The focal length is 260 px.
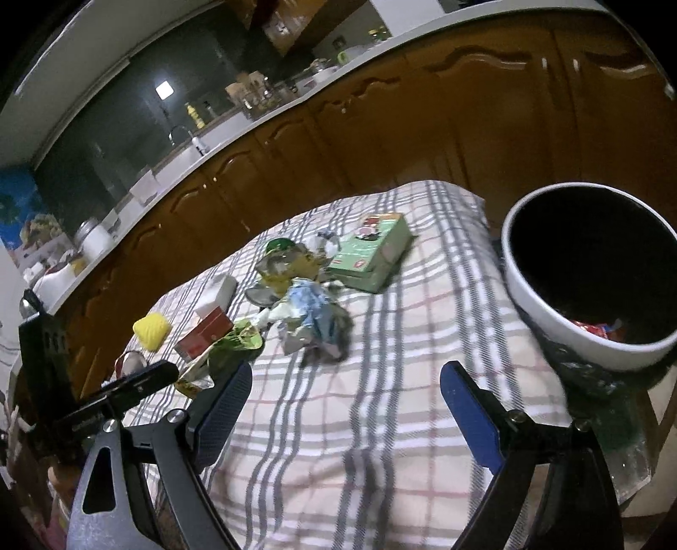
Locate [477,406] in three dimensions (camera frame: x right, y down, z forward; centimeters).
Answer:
(4.6, 4.0, 7.6)

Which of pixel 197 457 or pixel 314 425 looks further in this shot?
pixel 314 425

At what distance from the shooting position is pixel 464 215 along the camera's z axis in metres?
0.265

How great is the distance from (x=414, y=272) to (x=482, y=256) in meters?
0.066

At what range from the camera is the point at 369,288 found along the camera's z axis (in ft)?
0.807

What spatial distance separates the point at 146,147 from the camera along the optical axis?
1.366 m

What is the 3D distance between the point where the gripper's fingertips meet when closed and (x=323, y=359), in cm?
9.5

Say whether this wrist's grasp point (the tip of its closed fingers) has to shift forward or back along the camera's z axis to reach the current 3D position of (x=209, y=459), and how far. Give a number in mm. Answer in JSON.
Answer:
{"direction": "back", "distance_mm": 66}

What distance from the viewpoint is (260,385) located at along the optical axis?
0.231 metres

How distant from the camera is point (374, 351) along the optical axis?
0.200 meters

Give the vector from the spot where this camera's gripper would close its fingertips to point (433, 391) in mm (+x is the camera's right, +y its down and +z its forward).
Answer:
(57, 28, 23)

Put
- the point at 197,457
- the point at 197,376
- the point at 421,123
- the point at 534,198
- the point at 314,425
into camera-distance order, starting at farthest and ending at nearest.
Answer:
the point at 421,123 > the point at 197,376 > the point at 534,198 > the point at 314,425 > the point at 197,457

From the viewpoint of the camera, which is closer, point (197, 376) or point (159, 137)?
point (197, 376)

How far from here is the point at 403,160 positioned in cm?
93.4

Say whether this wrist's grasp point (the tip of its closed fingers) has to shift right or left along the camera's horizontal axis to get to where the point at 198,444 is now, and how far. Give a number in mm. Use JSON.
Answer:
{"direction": "left", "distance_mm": 46}

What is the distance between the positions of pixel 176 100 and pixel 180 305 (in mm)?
1958

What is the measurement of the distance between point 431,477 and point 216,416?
0.373ft

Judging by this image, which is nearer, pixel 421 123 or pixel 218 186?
pixel 421 123

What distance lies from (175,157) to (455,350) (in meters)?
2.076

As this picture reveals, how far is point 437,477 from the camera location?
108 millimetres

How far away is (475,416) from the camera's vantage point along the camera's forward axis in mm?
75

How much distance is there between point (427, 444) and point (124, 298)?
6.094 ft

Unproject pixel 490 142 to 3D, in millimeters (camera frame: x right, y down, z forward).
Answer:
(386, -391, 527)

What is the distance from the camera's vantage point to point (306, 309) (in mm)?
198

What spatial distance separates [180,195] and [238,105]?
80.8cm

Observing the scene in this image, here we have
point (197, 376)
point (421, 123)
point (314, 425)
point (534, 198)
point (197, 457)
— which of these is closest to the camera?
point (197, 457)

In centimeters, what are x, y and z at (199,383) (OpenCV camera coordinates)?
(-15.8, 10.1, 24.1)
